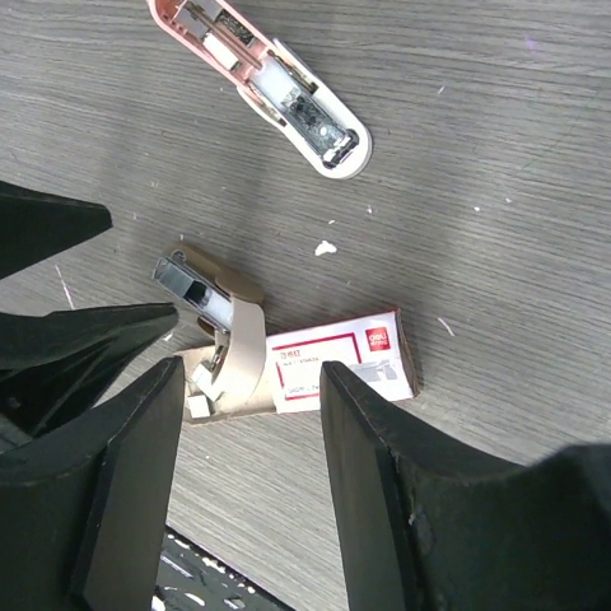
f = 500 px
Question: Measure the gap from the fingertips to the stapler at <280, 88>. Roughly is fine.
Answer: roughly 13 centimeters

